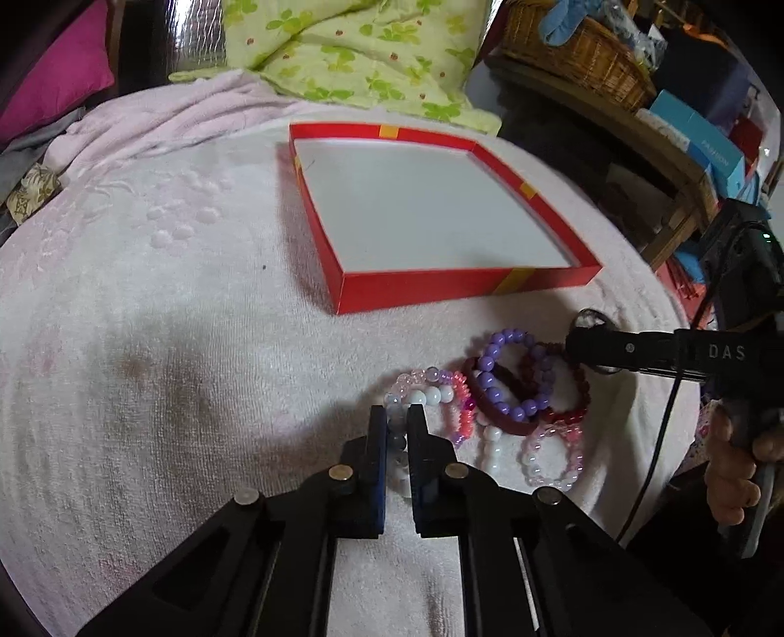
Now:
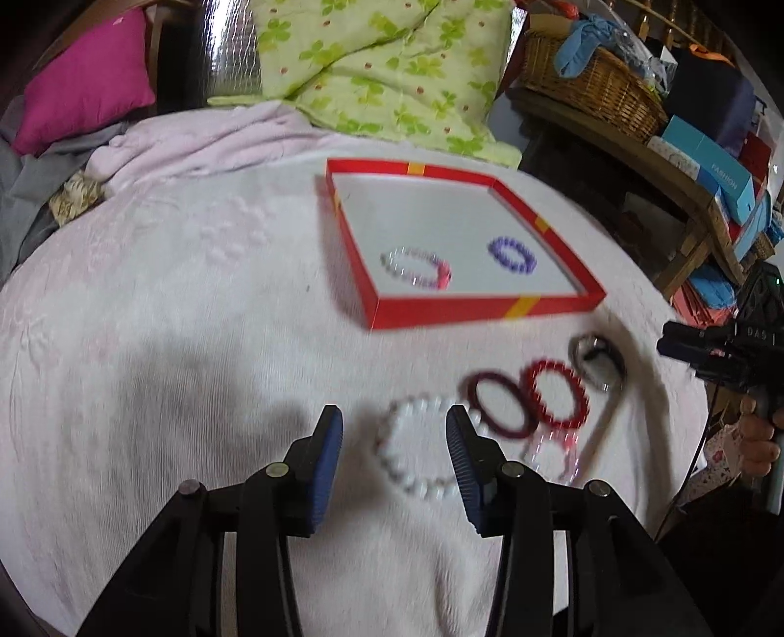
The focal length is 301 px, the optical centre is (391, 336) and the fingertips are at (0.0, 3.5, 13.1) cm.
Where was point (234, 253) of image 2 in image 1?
[182, 234]
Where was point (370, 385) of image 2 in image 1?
[338, 381]
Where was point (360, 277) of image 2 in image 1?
[323, 252]
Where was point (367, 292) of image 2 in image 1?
[331, 269]
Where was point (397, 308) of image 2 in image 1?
[368, 286]
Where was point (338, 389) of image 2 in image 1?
[300, 389]
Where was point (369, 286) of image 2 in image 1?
[333, 263]
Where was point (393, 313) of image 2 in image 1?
[363, 292]
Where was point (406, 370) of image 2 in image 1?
[381, 360]
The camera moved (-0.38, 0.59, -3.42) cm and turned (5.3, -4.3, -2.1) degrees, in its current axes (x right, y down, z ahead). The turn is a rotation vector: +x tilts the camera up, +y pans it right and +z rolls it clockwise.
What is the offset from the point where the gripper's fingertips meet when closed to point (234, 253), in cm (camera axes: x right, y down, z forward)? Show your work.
Match in image 1: (182, 234)
Lens distortion: too large to triangulate
Depth: about 22.7 cm
Right of the camera: about -13.6 cm
Down from the camera: about -7.1 cm
From the fingertips = (right, down, depth) - fingertips = (-13.6, -7.1, 22.7) - (0.0, 3.5, 13.1) = (-13.6, -10.6, 9.6) cm
Between the fingers? no
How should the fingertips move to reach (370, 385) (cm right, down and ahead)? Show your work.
Match in image 1: (338, 381)
Lens distortion: small
Without the rotation = (338, 381) rotated by (-5.3, 4.3, 2.1) degrees = (358, 408)
Shift in y = 408 - 385 = 23 px
Pixels from centre = 408 - 336 = 72 px
Depth = (focal length * move down - pixels from centre * move ahead) / shift = (301 * 0.59 - 72 * (-3.42)) / 23 = (177.59 - (-246.24)) / 23 = 423.83 / 23 = 18.4 cm
Right of the camera = (x - centre x) * depth / focal length = (370 - 391) * 18.4 / 301 = -1.3 cm
Down from the camera = (y - centre y) * depth / focal length = (385 - 336) * 18.4 / 301 = 3.0 cm
From the fingertips = (right, down, depth) - fingertips = (-1.3, 3.0, 18.4) - (0.0, 3.5, 13.1) = (-1.3, -0.5, 5.3) cm
Between the fingers? no
